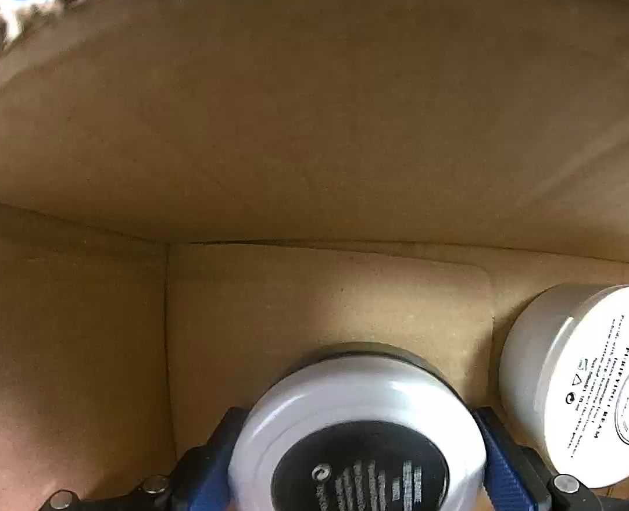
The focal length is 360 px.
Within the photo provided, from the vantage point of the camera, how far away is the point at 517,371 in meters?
0.093

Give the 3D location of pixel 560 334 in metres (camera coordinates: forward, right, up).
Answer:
(0.078, 0.066, -0.019)

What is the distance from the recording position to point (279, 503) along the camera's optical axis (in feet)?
0.244

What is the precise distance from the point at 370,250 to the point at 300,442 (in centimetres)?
6.6

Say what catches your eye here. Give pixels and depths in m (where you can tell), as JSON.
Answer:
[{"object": "round white jar", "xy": [356, 496], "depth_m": 0.073}, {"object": "cream jar", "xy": [611, 385], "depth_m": 0.071}, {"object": "cardboard box", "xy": [297, 125]}]

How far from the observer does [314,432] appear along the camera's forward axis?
76 mm

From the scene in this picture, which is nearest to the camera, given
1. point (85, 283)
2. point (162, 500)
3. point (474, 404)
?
point (162, 500)

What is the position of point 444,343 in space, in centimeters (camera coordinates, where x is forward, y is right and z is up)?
(11.2, 4.3, -2.9)

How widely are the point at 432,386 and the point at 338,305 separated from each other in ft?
0.152

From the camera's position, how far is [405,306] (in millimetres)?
115

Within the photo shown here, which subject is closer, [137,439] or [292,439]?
[292,439]

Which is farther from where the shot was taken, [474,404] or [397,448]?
[474,404]

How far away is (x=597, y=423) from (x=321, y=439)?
0.081 m

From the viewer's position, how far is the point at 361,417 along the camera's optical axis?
75mm

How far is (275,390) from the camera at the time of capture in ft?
0.276

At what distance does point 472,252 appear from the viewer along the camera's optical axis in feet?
0.372

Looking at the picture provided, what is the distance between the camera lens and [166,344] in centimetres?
12.4

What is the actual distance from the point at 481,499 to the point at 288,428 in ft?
0.303
